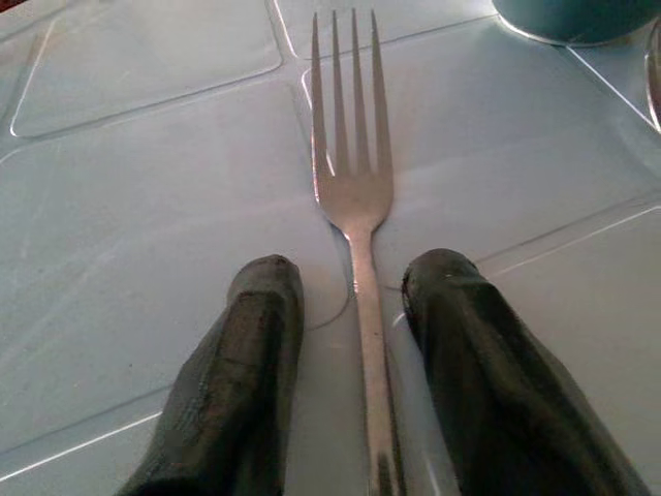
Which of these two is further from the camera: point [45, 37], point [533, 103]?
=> Point [45, 37] is farther.
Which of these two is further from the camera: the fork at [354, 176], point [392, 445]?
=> The fork at [354, 176] is farther.
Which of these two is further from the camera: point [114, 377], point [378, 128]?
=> Point [378, 128] is farther.
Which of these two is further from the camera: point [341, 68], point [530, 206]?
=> Point [341, 68] is farther.
